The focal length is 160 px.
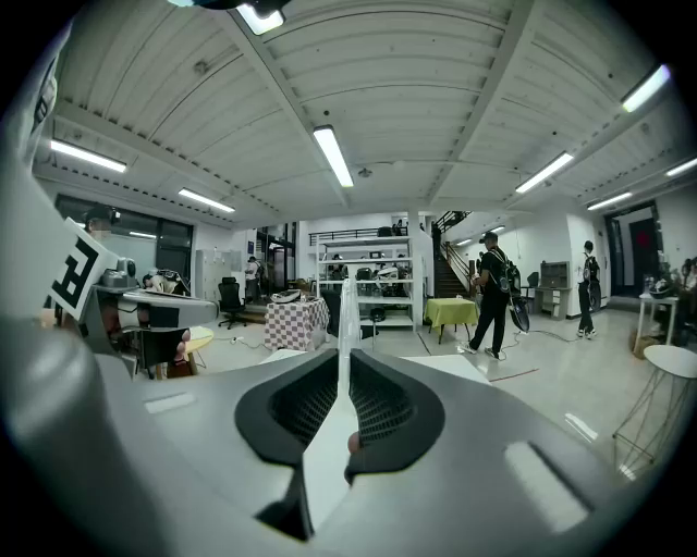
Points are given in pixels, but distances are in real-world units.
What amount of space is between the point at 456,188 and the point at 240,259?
6.278m

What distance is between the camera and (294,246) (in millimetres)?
5492

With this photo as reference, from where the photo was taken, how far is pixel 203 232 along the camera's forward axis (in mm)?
3819

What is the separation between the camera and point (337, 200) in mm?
3823

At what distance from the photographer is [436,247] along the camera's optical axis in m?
5.153

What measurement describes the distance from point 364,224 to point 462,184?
334.2 cm

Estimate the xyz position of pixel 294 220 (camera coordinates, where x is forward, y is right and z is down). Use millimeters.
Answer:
(4324, -1461, -1455)

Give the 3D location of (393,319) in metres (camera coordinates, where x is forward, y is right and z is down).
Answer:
(3.437, 1.004, 1.013)

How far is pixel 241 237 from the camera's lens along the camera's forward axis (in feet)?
16.743

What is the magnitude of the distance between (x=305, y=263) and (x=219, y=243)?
2865mm

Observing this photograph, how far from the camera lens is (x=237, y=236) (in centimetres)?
497.1

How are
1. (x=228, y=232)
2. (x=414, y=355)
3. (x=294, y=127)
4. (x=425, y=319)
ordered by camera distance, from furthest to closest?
(x=228, y=232) → (x=425, y=319) → (x=414, y=355) → (x=294, y=127)

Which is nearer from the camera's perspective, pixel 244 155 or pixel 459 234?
pixel 244 155

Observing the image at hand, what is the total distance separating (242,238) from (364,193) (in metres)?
4.427

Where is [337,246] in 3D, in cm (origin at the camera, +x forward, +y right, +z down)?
(388.4, -24.9, -63.1)

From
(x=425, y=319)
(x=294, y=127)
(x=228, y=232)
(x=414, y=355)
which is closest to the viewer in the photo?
(x=294, y=127)

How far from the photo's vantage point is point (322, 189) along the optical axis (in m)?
3.266

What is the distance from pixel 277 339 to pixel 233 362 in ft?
2.454

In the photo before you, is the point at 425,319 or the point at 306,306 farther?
the point at 425,319

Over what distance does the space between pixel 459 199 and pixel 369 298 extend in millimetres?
3209

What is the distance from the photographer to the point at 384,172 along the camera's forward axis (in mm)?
2659

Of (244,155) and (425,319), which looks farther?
(425,319)

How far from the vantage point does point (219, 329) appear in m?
3.040
